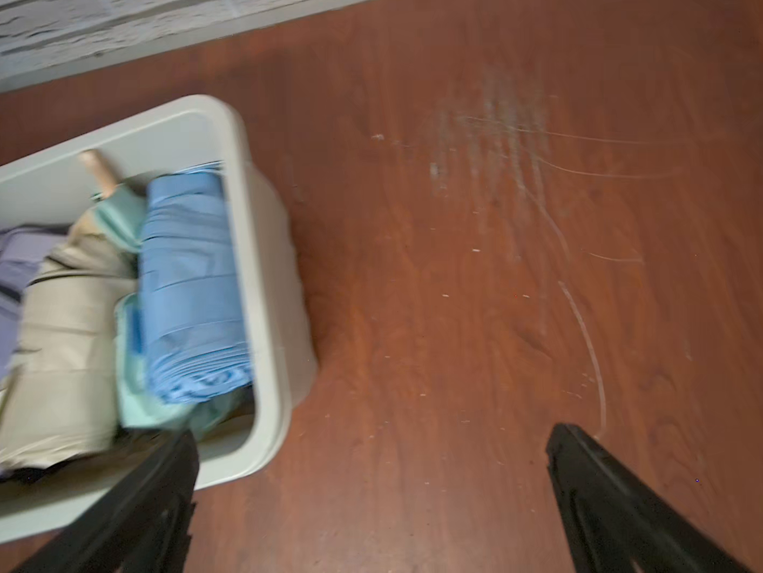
Operator: Which direction and how far sideways to align the fingertips with the off-white storage box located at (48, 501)? No need to be exact.
Robot: 186 millimetres left.
Operator: How much approach distance remains between the fingertips and the off-white storage box? No need to be exact.
Robot: 57 millimetres.
Operator: How should the TCP move vertically in its camera image, up or down, to point straight at the off-white storage box?
Robot: Down.
